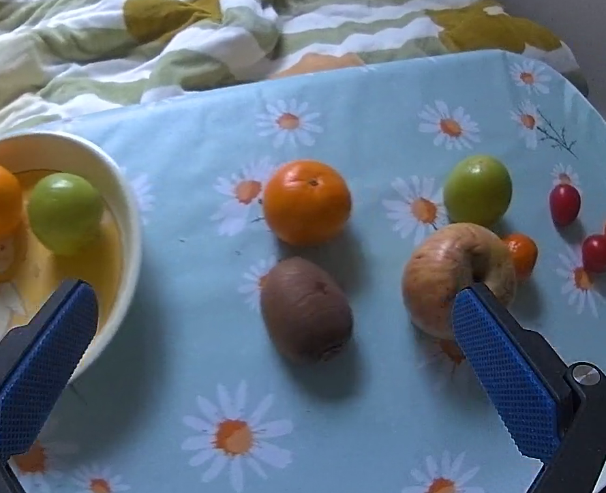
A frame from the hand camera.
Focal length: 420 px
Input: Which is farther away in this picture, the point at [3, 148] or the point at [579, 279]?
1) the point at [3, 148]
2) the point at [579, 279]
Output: 2
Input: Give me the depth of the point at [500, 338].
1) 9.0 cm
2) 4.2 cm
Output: 1
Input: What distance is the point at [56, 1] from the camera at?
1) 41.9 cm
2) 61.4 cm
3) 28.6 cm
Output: 2
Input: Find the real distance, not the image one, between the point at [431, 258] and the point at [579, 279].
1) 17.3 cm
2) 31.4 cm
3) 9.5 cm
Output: 1
